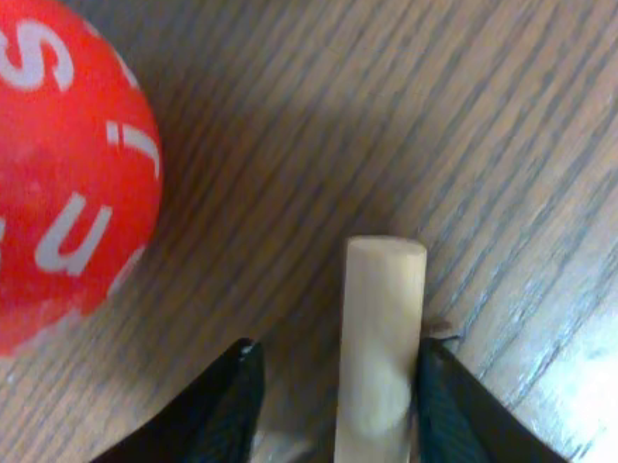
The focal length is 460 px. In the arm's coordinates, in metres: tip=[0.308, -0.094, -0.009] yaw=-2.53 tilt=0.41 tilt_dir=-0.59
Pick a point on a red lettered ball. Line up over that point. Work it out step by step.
Red lettered ball: pixel (24, 145)
Going straight down, the gripper lands at: (334, 375)
Offset right in the image ≈ -0.031 m
Offset up in the image ≈ 0.044 m
Image right, in the arm's axes = (cos(yaw), sin(yaw)) = (cos(-2.53), sin(-2.53)) = (-0.819, -0.574)
Image up, in the arm's axes = (-sin(yaw), cos(yaw)) = (0.574, -0.819)
Move = offset right * image right + offset up * image up = -0.031 * (-0.819, -0.574) + 0.044 * (0.574, -0.819) = (0.051, -0.018) m
New position = tip + move = (0.308, -0.094) + (0.051, -0.018) = (0.359, -0.112) m
Distance to move = sqrt(0.051^2 + (-0.018)^2) = 0.054 m
Lined up before the move (within 0.02 m)? 0.054 >= 0.02, so no
